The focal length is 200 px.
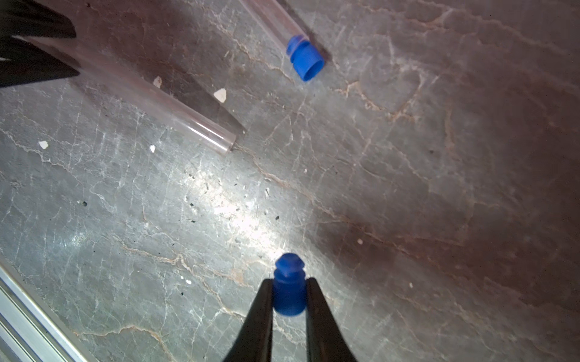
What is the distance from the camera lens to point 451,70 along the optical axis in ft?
0.365

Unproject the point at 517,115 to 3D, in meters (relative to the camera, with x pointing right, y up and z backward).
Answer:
(0.123, 0.031, -0.108)

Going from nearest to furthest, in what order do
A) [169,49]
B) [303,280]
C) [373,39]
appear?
1. [303,280]
2. [373,39]
3. [169,49]

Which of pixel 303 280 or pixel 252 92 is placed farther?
pixel 252 92

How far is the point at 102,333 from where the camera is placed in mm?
172

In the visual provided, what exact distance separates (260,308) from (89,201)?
174mm

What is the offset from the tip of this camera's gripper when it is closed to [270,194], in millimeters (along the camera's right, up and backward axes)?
(-11, 41, -41)

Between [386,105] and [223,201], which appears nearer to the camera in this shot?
[386,105]

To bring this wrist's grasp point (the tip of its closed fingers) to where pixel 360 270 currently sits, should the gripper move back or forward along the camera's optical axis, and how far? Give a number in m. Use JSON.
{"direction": "forward", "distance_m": 0.034}

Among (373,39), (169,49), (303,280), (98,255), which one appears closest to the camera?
(303,280)

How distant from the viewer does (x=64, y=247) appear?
17.1 cm

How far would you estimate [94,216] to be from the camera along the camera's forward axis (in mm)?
163

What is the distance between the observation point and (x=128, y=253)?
0.160 meters

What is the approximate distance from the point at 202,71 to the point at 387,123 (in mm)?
122

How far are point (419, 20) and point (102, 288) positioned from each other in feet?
0.939

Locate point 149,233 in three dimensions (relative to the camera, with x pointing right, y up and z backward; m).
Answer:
(-0.105, -0.040, -0.155)

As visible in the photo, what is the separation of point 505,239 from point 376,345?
9.7cm

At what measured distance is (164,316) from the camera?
0.523 feet

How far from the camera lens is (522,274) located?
0.114m

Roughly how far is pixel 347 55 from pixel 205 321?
0.647 feet

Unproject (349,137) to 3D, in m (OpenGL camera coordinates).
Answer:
(0.038, 0.023, -0.124)

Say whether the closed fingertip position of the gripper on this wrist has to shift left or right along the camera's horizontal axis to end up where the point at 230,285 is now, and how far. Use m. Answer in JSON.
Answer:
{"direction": "left", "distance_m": 0.041}

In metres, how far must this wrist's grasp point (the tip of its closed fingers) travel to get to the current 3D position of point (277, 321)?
0.065

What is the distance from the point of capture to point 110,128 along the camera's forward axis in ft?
0.503

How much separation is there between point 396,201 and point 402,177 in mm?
14

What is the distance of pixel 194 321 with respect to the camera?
0.155 meters

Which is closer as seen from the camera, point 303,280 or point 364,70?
point 303,280
